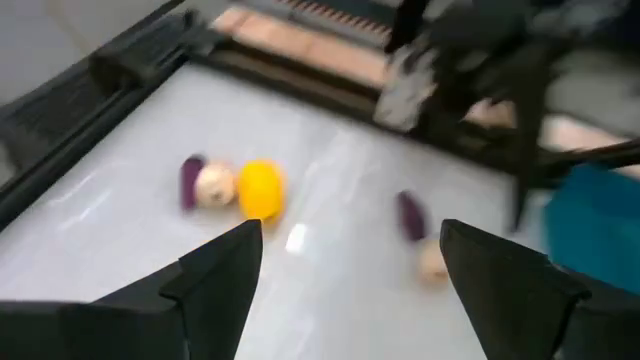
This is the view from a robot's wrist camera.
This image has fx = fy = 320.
**Question:** When you look at this picture and think about how far things are from the camera, which would you say is nearer, the spot at pixel (564, 213) or the spot at pixel (320, 78)?
**Answer:** the spot at pixel (564, 213)

**Question:** Work out which of the spot at pixel (454, 239) and the spot at pixel (240, 141) is closer to the camera.
**Answer:** the spot at pixel (454, 239)

**Question:** Check the photo: how much farther is the spot at pixel (364, 228) than the spot at pixel (165, 278), in cm?
**Answer:** 27.3 centimeters

**Question:** Range to the spot at pixel (576, 305), in cm?
**Answer:** 5.7 centimeters

